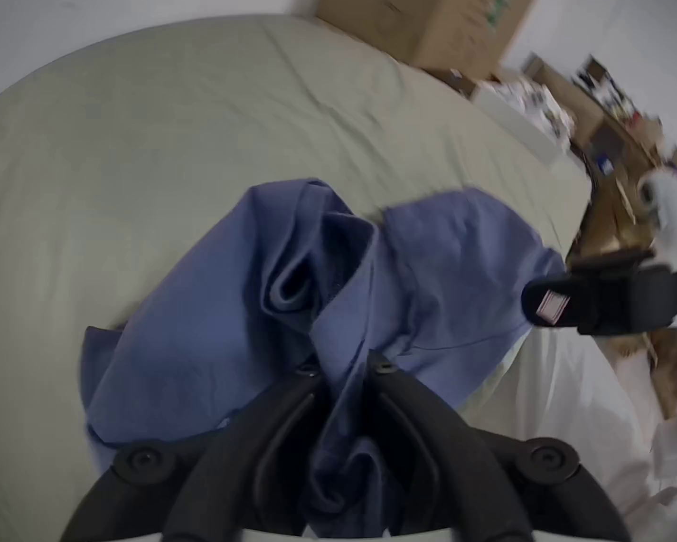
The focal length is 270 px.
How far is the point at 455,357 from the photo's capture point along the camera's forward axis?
189mm

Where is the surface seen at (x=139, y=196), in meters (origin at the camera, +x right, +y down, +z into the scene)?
(-0.196, -0.067, 0.212)

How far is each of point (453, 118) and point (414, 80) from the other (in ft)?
0.587

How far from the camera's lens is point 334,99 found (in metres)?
0.374

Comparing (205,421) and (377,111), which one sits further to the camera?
(377,111)

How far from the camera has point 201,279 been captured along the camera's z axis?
13.7 centimetres

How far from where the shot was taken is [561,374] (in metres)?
0.218

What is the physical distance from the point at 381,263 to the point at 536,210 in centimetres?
34.1

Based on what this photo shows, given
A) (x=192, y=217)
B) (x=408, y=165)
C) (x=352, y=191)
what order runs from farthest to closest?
(x=408, y=165)
(x=352, y=191)
(x=192, y=217)

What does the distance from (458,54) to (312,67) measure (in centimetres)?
55.6

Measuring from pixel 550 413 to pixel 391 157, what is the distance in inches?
14.11

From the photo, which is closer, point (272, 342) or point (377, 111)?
point (272, 342)

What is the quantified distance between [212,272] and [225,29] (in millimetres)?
791

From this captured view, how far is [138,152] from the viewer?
236 mm

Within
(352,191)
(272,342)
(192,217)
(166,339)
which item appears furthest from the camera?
(352,191)

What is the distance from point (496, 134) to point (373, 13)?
0.572 m

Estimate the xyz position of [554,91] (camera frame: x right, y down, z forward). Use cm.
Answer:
(117.8, -93.2, 91.4)

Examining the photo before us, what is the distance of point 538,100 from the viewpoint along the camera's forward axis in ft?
1.540

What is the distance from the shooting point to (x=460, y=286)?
214mm

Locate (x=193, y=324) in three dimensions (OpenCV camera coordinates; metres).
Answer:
(-0.080, 0.031, 0.136)

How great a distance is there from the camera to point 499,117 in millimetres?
531

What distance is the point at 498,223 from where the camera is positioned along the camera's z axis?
24.9cm

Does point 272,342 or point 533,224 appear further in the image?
point 533,224
